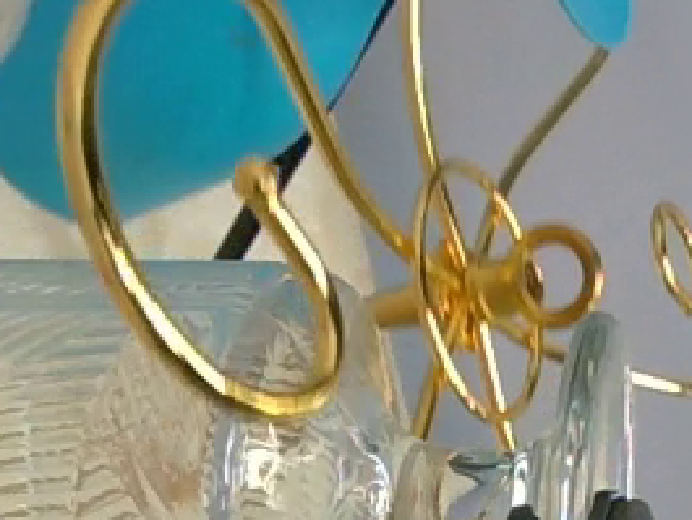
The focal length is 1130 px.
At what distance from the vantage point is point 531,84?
892 mm

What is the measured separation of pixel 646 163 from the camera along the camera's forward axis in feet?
2.787

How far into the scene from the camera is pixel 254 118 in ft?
1.114

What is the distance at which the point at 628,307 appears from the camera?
0.863 meters

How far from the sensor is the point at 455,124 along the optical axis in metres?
0.925

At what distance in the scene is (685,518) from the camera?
85.0 cm

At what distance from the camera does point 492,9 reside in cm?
90.3

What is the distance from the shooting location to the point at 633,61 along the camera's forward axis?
2.787 feet

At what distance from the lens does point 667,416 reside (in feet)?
2.798

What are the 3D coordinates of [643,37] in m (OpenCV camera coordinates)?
(0.225, -0.168, 0.844)
